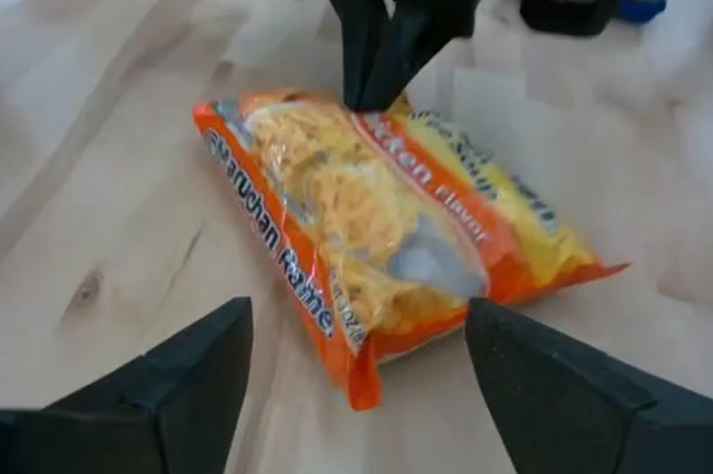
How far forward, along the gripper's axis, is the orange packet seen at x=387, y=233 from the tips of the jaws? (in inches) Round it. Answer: 2 inches
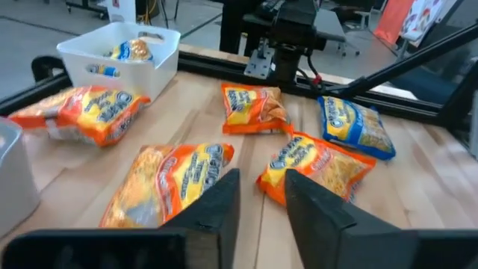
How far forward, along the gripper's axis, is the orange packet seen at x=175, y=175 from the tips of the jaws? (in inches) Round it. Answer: 4 inches
